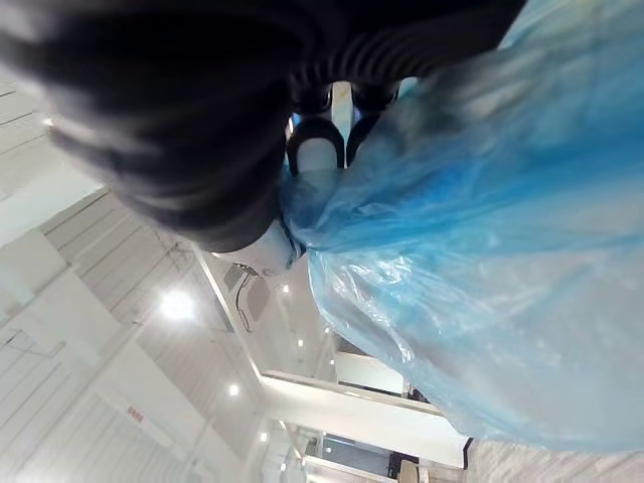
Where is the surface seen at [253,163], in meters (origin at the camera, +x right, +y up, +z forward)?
(-0.012, 0.018, 0.061)

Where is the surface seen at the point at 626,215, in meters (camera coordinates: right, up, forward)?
(0.068, 0.008, 0.065)

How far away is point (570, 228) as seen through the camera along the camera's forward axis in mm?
69

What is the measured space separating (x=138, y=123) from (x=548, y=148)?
84mm

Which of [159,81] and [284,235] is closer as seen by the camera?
[159,81]

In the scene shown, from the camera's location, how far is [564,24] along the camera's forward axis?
0.068 meters

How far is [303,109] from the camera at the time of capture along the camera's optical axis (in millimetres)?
95

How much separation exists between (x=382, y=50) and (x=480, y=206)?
0.141 ft

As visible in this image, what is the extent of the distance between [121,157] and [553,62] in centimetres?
9.3

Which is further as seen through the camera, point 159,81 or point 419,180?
point 419,180

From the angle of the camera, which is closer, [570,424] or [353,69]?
[353,69]

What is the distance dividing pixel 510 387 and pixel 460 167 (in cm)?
6.5

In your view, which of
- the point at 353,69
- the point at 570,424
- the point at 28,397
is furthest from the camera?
the point at 28,397

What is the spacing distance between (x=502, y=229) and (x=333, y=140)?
2.15 inches

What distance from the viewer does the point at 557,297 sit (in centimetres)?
7.3

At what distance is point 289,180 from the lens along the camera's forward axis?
94 mm

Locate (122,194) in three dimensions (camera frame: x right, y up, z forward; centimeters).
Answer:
(-3.8, 1.2, 6.2)

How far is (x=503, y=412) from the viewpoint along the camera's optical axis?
0.092 m

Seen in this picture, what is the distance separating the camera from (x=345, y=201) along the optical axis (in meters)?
0.088

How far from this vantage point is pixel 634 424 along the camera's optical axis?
7.4 cm

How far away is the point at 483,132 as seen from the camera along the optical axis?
0.075 m

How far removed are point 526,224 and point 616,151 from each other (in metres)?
0.023

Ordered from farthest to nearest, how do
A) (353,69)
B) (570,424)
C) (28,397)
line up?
(28,397) > (570,424) > (353,69)
